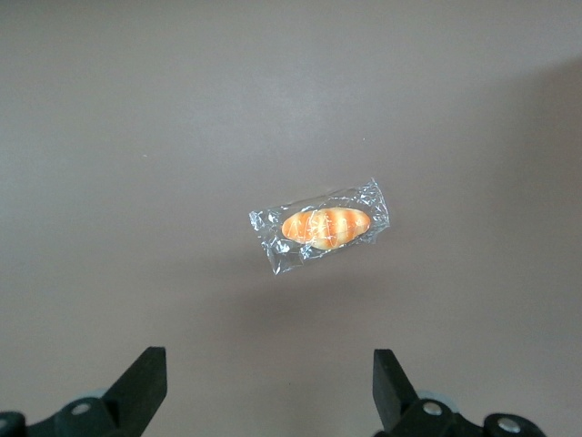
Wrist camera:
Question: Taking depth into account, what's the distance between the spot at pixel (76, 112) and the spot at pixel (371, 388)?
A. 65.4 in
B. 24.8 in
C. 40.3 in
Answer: B

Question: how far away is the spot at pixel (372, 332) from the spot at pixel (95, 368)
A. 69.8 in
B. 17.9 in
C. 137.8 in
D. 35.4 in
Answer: B

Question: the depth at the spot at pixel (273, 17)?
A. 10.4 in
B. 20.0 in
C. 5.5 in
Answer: B

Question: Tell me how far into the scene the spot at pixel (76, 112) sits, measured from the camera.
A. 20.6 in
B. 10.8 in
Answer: A

